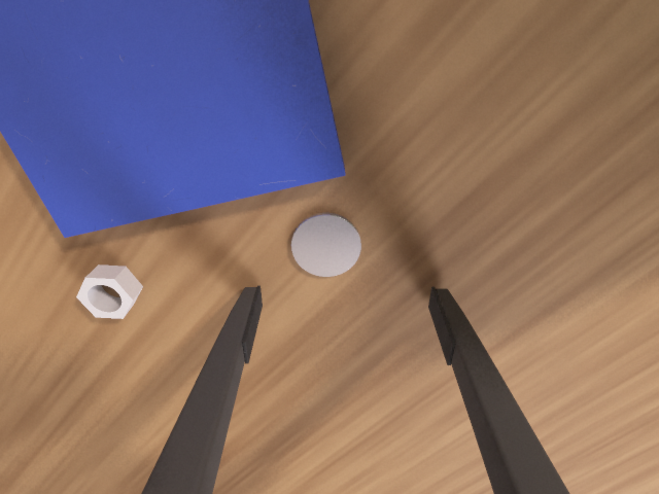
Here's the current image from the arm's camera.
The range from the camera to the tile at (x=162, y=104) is 10 cm.
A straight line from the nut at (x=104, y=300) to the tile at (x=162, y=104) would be 7 cm long.
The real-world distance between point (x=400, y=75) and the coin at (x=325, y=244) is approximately 5 cm.
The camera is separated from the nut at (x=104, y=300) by 14 cm.
